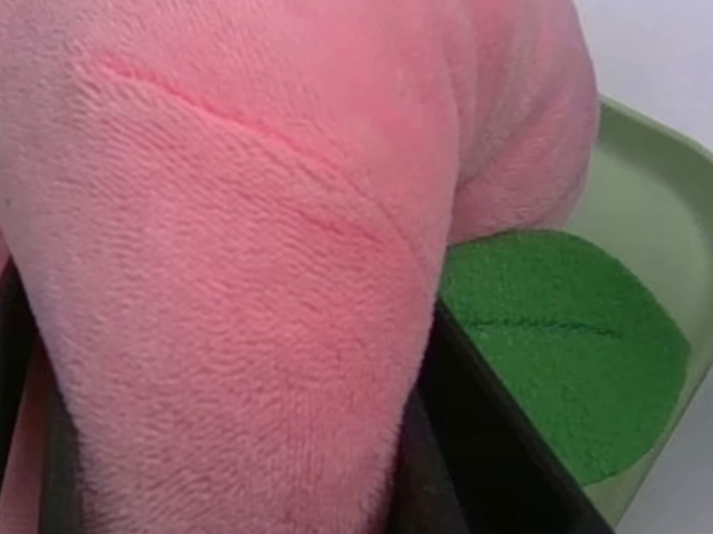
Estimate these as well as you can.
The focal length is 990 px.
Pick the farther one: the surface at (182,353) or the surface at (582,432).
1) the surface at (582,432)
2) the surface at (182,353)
1
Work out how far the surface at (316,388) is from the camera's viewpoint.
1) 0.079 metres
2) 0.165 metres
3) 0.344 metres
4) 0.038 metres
1
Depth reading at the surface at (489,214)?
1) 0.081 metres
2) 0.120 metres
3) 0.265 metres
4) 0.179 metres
2
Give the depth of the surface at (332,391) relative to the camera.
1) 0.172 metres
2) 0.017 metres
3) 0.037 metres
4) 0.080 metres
4
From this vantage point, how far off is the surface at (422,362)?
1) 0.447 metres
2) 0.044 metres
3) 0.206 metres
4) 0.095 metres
4
